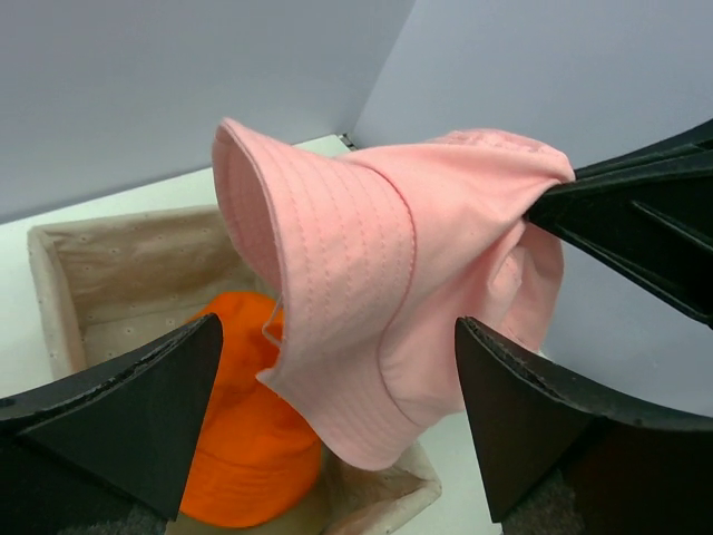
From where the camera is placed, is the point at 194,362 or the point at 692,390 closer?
the point at 194,362

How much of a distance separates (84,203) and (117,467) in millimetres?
630

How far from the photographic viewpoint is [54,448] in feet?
0.22

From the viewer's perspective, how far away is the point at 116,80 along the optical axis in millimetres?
503

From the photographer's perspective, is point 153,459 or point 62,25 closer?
point 153,459

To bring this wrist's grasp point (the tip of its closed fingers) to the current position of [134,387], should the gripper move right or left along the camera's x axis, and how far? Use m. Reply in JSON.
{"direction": "left", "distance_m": 0.041}

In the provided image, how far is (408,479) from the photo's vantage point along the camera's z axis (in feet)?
1.29

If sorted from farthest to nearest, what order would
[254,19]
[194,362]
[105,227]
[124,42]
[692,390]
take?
[692,390] > [254,19] > [124,42] > [105,227] > [194,362]

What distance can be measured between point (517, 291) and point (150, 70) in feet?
1.70

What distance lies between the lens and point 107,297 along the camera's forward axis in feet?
1.60

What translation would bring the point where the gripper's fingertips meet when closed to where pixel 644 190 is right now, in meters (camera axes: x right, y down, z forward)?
(0.110, -0.047, 0.007)

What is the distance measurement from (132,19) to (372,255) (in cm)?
49.2

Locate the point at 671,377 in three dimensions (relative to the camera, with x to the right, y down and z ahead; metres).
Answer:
(0.527, 0.174, 0.719)

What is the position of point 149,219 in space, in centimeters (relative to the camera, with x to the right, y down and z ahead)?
(-20.0, -5.2, 42.7)

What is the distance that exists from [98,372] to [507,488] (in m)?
0.09

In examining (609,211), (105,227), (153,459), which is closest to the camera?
(153,459)

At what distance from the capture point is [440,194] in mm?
137

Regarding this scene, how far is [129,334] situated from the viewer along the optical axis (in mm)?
521

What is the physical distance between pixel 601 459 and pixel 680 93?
69.5 cm

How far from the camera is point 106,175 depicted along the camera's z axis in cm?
60.1

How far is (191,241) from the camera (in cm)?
48.2

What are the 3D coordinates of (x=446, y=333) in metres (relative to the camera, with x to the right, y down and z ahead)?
(0.039, 0.026, 0.187)

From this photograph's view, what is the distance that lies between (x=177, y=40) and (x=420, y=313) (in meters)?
0.51

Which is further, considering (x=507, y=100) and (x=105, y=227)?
(x=507, y=100)

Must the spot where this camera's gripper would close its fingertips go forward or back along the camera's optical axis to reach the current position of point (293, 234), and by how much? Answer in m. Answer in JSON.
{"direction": "back", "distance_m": 0.038}

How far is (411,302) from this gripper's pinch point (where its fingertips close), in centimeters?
2.6

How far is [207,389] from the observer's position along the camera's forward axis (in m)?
0.14
